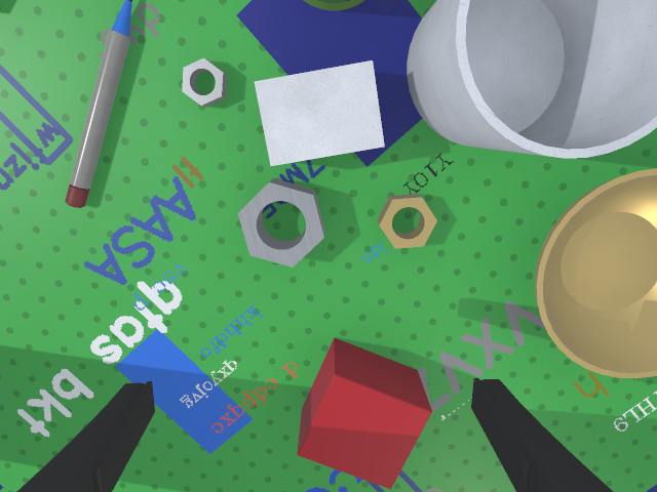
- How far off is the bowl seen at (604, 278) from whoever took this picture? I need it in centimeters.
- The camera is 26.2 cm from the bowl seen at (604, 278).
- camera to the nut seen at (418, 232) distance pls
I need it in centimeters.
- It's about 25.1 cm away.
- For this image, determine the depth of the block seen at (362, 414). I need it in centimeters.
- Around 23.8 cm.
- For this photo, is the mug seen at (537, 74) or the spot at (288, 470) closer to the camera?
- The mug seen at (537, 74) is in front.
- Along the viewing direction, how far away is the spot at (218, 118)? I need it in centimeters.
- Around 24.7 cm.
